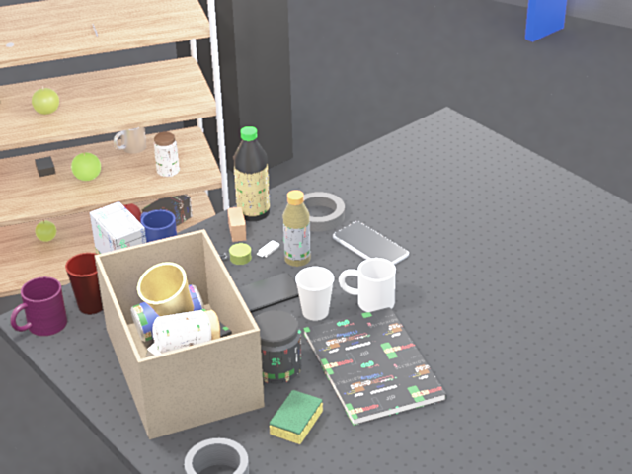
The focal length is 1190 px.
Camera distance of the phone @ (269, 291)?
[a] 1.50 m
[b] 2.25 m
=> b
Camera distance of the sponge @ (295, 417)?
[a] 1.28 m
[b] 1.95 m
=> b
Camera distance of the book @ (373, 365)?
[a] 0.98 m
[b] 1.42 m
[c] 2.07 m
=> c
